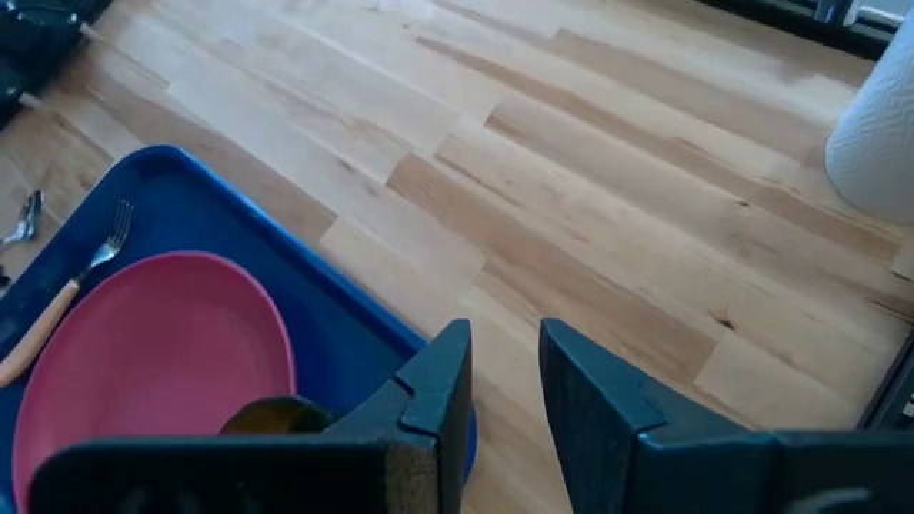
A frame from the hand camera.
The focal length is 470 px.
After a 5.5 inches push forward along its pointing axis, is the end effector still shy of the tray @ (x=353, y=343)? Yes or no? yes
The plate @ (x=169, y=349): offset from the fingertips, in the hand frame? 11 inches left, 6 inches down, 10 inches forward
In the tool frame, what's the up-or-down component of the offset to the tray @ (x=353, y=343) from the tool axis? 6 inches down
How far should you strafe to line up with the tray @ (x=353, y=343)? 4 inches left
